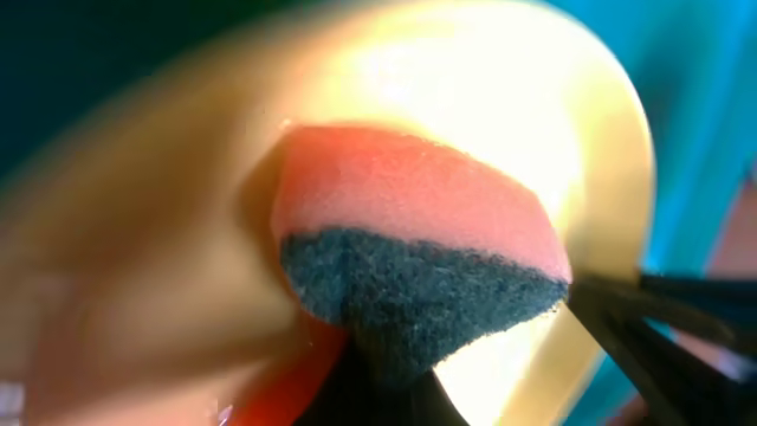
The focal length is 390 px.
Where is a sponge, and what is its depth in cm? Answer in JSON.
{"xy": [424, 259], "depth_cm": 7.8}
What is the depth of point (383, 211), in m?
0.08
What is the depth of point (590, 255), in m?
0.14
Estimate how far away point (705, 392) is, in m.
0.13
